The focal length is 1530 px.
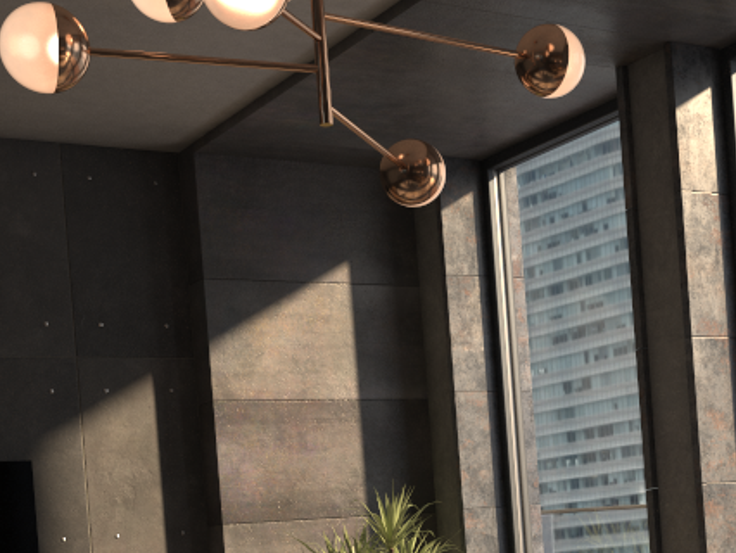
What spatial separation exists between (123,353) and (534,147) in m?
2.24

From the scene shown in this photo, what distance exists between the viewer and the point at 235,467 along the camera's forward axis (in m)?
7.58

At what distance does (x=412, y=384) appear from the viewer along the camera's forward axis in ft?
26.6

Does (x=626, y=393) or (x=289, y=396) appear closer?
(x=626, y=393)

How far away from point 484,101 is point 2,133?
2.23 meters

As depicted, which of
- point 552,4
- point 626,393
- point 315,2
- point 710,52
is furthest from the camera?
point 626,393

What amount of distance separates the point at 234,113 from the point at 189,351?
1223mm

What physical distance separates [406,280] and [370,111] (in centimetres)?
126

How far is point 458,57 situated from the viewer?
21.4 ft

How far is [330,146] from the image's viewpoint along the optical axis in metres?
7.78

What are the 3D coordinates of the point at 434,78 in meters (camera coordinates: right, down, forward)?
(0.29, -0.83, 6.77)

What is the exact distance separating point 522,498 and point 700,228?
2.08 metres

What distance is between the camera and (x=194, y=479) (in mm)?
7676

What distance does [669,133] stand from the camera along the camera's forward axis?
641 centimetres

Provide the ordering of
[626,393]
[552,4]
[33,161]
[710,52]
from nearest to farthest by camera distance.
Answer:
[552,4], [710,52], [626,393], [33,161]

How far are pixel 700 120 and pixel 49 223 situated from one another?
3125mm

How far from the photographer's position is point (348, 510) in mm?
7805

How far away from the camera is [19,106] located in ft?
23.4

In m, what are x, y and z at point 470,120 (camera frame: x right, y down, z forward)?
(0.49, -0.72, 7.43)

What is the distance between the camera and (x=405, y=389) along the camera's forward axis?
26.6ft

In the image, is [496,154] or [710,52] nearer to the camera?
[710,52]

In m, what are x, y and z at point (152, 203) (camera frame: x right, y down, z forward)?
(-1.04, -0.34, 7.86)

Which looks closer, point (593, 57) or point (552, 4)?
point (552, 4)
